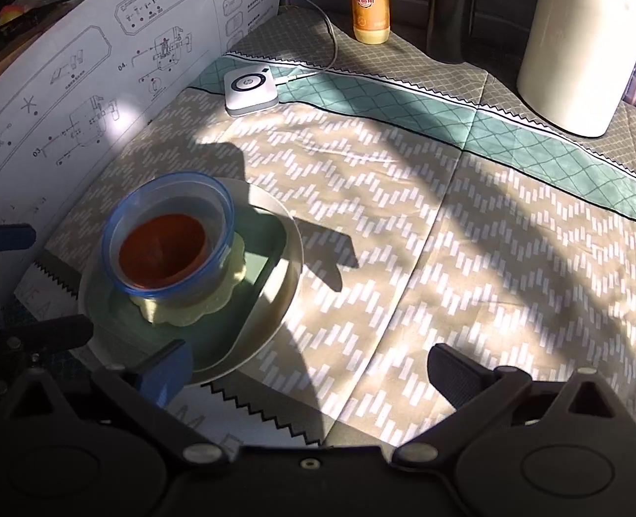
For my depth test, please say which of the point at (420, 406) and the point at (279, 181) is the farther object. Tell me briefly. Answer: The point at (279, 181) is further.
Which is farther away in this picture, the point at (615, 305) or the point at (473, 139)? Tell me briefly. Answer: It's the point at (473, 139).
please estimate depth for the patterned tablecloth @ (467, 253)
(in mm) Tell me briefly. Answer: The depth is 279 millimeters.
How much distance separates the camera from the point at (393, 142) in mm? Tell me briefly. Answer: Looks like 353 millimeters.
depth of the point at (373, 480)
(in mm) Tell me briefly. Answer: 51 millimeters from the camera.
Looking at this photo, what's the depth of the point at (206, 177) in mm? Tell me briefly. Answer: Approximately 257 millimeters.
